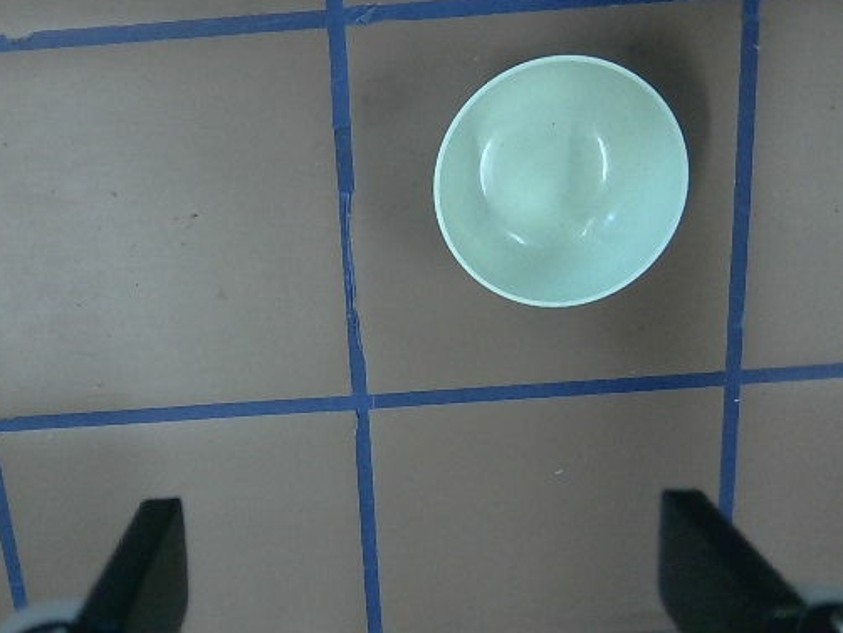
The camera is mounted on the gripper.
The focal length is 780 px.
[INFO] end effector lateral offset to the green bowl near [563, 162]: Right 11 centimeters
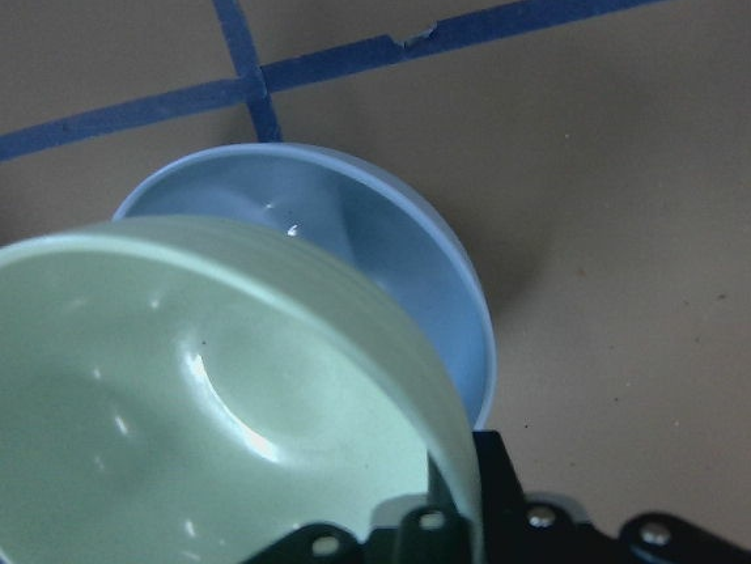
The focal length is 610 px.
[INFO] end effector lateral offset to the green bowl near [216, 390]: Left 8 centimeters
